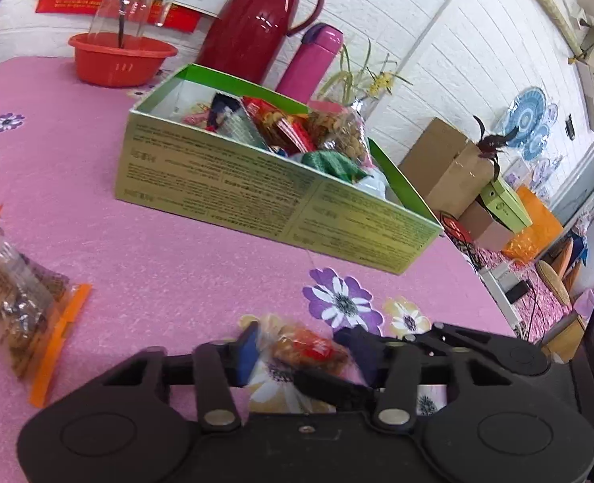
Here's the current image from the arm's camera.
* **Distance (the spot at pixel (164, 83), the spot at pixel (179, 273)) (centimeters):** 16.7
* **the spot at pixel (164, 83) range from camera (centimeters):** 21.1
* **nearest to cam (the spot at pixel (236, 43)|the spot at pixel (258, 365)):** spot at pixel (258, 365)
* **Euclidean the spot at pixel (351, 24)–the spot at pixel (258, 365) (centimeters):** 67.2
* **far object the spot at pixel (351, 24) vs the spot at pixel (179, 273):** spot at pixel (351, 24)
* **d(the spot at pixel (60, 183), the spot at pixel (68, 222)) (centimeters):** 4.6
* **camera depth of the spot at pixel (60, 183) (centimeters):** 16.7
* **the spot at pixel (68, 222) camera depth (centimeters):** 15.0
